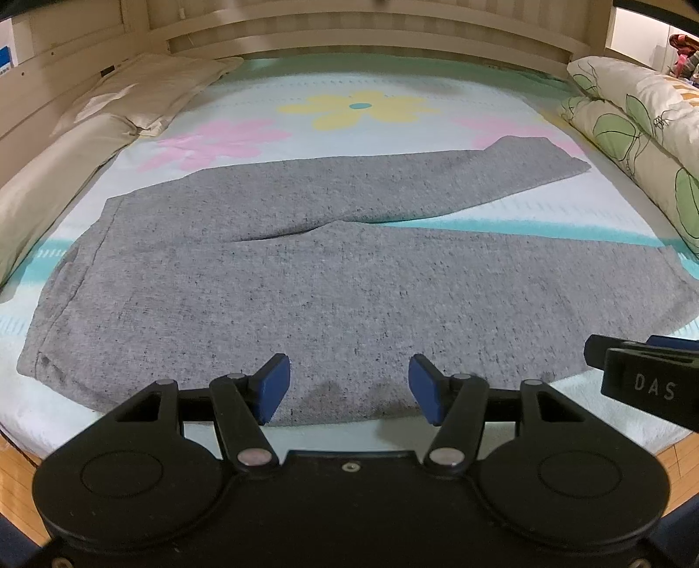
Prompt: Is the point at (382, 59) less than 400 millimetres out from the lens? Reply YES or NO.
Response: NO.

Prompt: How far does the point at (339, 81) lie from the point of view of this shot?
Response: 767 millimetres.

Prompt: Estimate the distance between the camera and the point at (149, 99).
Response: 605 millimetres.

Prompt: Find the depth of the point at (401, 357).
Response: 253 millimetres.

